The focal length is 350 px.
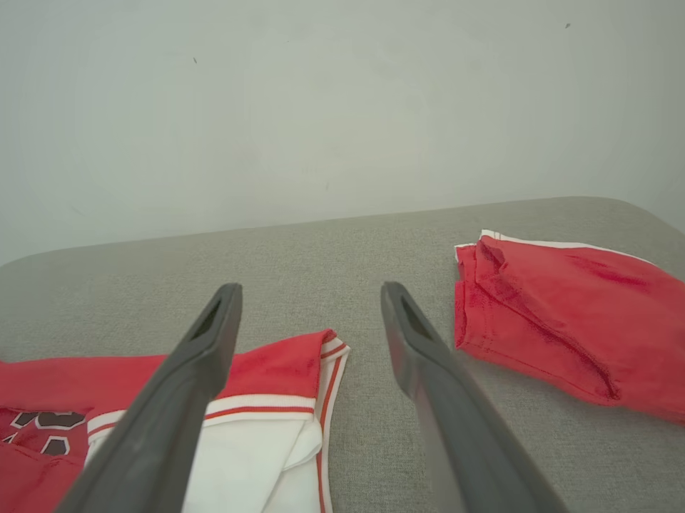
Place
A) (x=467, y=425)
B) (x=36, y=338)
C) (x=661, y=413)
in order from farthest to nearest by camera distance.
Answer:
(x=36, y=338) → (x=661, y=413) → (x=467, y=425)

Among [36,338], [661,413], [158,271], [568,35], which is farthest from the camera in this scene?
[568,35]

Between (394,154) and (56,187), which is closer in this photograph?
(394,154)

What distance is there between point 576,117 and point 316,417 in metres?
0.597

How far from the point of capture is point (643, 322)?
23.2 cm

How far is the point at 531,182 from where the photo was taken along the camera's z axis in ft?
2.019

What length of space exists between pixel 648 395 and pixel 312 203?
555mm

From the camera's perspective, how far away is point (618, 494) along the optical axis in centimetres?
18.9

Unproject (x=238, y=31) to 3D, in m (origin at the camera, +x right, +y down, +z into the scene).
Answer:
(-0.161, -0.351, 0.528)

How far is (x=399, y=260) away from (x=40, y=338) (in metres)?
0.393

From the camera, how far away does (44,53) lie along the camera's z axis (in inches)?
22.17

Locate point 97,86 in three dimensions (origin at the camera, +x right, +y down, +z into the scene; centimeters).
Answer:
(-43.7, -30.4, 58.7)

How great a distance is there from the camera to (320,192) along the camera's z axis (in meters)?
0.659

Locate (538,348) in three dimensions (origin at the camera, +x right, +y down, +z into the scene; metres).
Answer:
(0.125, 0.059, 0.230)

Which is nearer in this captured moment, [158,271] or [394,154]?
[158,271]

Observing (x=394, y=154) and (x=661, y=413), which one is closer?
(x=661, y=413)

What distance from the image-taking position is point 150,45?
1.796 ft

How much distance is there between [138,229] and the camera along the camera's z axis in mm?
735

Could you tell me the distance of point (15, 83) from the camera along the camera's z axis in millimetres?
593

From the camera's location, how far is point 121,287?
1.337 feet

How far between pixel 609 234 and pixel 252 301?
39.1cm

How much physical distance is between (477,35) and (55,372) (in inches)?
25.55

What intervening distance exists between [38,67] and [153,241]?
16.06 inches
